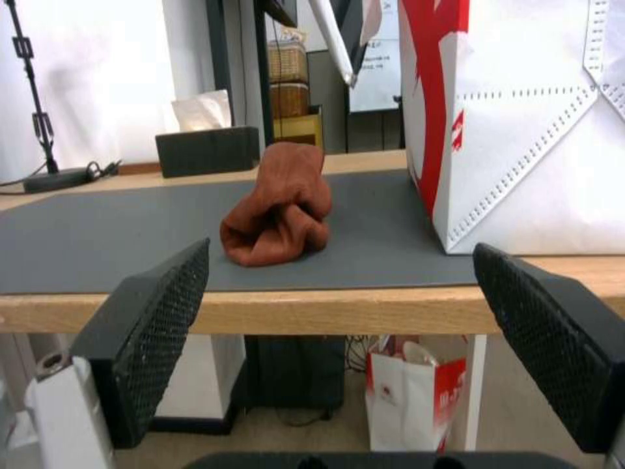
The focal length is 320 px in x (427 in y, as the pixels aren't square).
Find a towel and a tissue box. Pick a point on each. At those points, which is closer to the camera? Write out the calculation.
Towel: pixel (277, 223), depth ≈ 29.5 cm
Tissue box: pixel (218, 150), depth ≈ 76.2 cm
Compare the depths: 29.5 < 76.2
Answer: towel
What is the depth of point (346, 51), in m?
0.925
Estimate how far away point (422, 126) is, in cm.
32.6
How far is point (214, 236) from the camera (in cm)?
36.6
